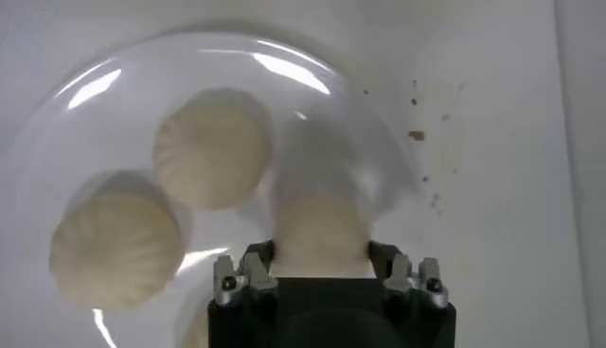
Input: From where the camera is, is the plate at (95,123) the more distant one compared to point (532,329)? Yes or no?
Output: no
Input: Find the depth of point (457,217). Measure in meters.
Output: 0.295 m
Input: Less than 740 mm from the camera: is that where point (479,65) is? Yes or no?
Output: yes
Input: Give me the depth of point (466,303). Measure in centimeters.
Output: 29.6 cm
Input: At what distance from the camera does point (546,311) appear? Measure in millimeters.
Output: 308 mm
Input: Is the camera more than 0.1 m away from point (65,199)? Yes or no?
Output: yes
